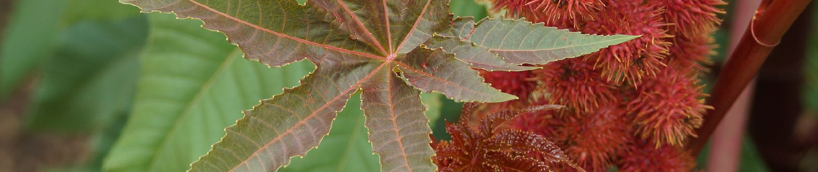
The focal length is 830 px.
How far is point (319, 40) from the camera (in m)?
0.22
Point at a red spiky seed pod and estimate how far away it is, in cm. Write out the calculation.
Pixel: (668, 107)
Endpoints: (641, 137), (695, 75)
Apparent size = √((695 - 641)² + (137 - 75)²) = 82 px
True size ≈ 2.6 cm
Distance = focal length · true size / apparent size = 830 · 2.6 / 82 = 26.3 cm
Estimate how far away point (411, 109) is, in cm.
21.1
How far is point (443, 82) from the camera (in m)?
0.21
